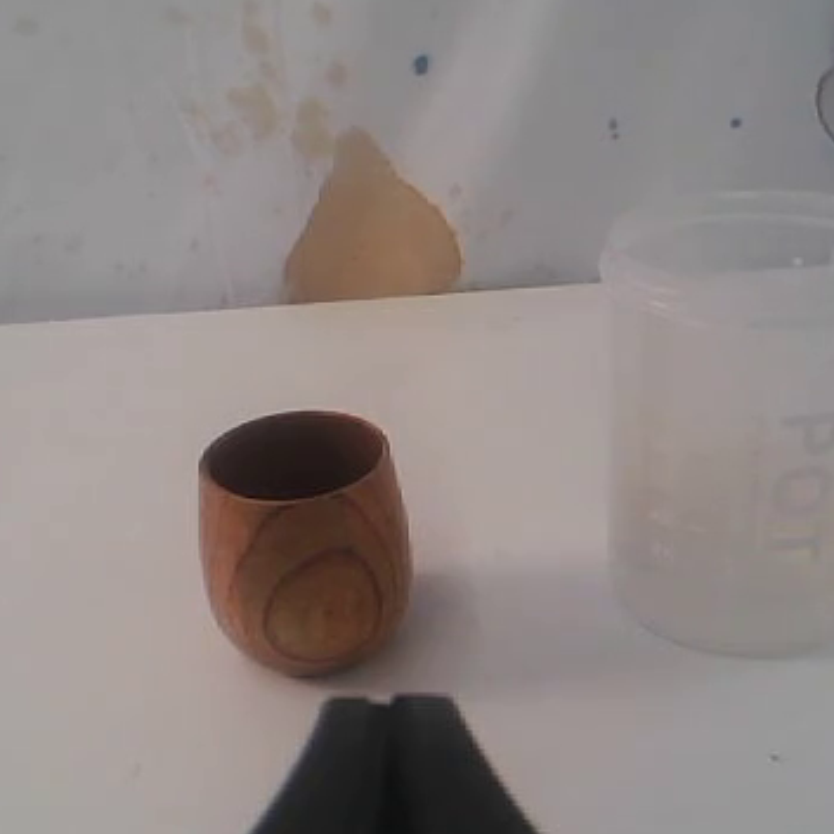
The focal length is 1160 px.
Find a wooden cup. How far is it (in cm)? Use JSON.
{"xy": [301, 502], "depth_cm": 36.9}
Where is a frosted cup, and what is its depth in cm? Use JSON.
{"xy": [761, 303], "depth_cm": 34.7}
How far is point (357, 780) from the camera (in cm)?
9.6
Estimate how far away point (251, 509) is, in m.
0.371
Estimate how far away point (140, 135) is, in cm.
68.7
